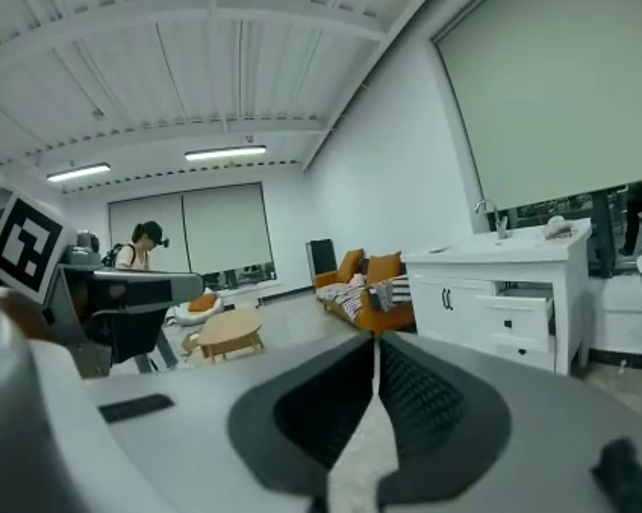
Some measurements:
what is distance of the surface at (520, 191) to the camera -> Around 1110 millimeters.
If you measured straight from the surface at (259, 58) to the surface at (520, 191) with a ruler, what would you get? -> Somewhere around 2710 millimeters.
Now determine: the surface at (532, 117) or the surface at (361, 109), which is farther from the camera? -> I'd go with the surface at (361, 109).
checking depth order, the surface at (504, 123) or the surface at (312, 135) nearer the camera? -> It looks like the surface at (504, 123) is nearer.
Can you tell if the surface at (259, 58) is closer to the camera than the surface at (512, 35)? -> No.
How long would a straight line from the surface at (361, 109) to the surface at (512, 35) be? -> Best guess: 1957 millimeters.
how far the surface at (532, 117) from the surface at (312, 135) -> My estimate is 3576 millimeters.
